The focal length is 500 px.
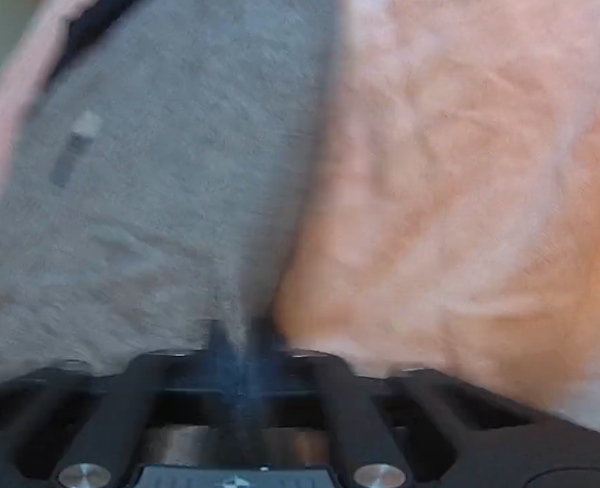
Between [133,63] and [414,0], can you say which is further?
[133,63]

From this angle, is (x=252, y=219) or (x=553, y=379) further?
(x=252, y=219)

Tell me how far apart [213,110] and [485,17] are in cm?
13.6

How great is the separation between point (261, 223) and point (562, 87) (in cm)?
11.0

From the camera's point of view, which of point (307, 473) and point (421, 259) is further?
point (421, 259)

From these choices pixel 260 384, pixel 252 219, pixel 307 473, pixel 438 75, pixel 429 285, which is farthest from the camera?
pixel 252 219

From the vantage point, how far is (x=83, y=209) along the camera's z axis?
0.930ft

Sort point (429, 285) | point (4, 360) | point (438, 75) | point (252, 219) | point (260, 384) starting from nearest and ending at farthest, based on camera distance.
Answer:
point (260, 384) → point (429, 285) → point (438, 75) → point (252, 219) → point (4, 360)

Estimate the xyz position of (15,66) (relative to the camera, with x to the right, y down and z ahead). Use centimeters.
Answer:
(-47.8, -30.1, 71.6)

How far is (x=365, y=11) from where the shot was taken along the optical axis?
0.183m

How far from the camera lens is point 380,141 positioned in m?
0.153

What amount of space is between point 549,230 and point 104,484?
0.104 meters

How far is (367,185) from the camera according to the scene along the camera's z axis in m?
0.150

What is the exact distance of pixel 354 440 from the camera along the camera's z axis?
68 mm

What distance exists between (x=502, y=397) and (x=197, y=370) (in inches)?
2.29

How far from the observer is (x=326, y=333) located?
0.141 metres

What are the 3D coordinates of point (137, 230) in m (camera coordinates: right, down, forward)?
(-0.078, -0.006, 0.233)

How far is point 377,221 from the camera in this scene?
0.471 feet

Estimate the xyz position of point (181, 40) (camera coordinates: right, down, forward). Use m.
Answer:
(-0.072, -0.127, 0.289)

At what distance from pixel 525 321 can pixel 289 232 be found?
3.34 inches

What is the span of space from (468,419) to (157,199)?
0.188m

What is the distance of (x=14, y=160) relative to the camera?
0.448 m

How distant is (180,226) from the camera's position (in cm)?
21.0
